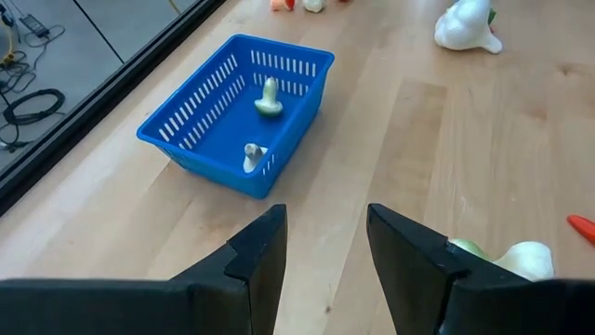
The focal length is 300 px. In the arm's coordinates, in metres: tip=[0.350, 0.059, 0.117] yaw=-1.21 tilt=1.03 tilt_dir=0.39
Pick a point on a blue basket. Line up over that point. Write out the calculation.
Blue basket: pixel (237, 112)
Where the gripper would land: (325, 311)
Error right in the image: about -0.082 m
Error up in the image: about 0.196 m
Image right, in the arm's axes = (cos(yaw), sin(yaw)) = (cos(-1.21), sin(-1.21)) = (0.353, -0.936)
Image up, in the arm's axes = (-sin(yaw), cos(yaw)) = (0.936, 0.353)
Move = error right * image right + error up * image up = -0.082 * (0.353, -0.936) + 0.196 * (0.936, 0.353) = (0.155, 0.146) m
Goal = tip + move = (0.350, 0.059) + (0.155, 0.146) = (0.505, 0.205) m
Length of the move = sqrt(0.155^2 + 0.146^2) = 0.213 m
Lined up already (within 0.02 m)? 0.213 >= 0.02, so no
